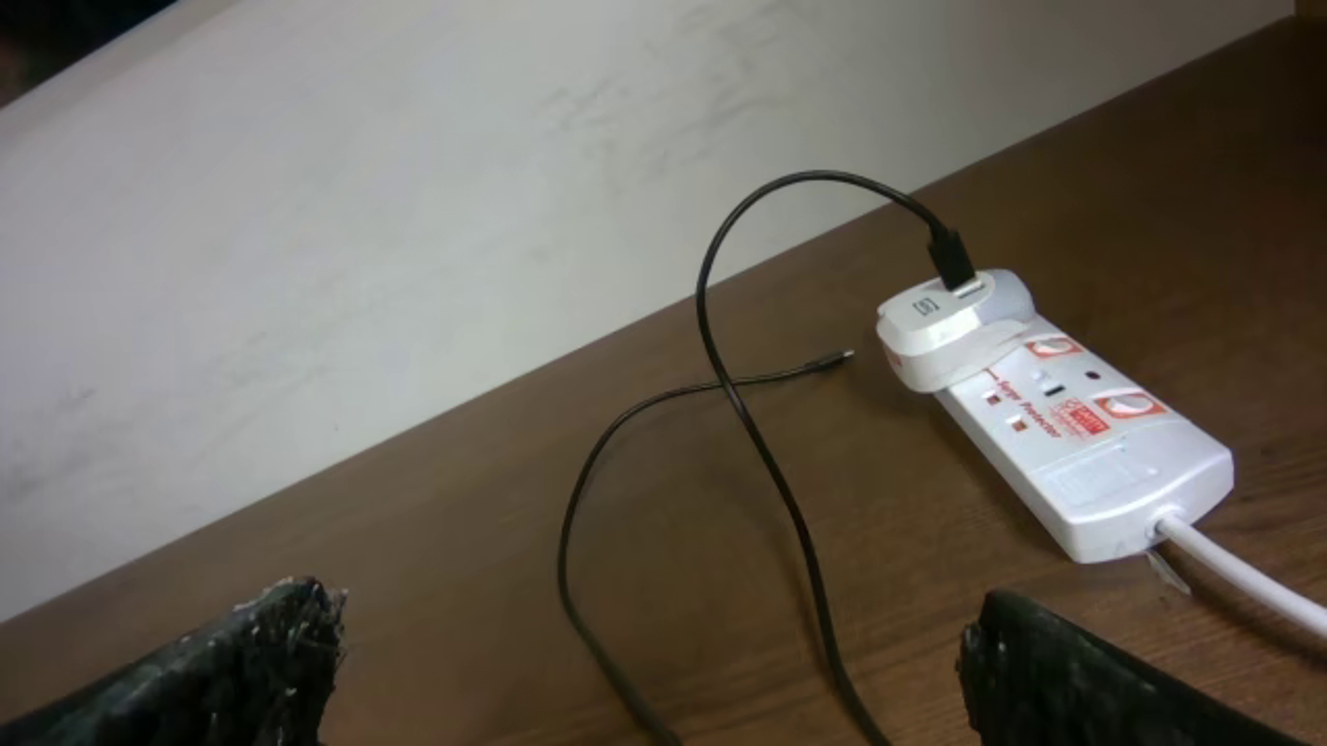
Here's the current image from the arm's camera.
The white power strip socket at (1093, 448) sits 26.3 cm from the camera.
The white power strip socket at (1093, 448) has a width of 6.8 cm.
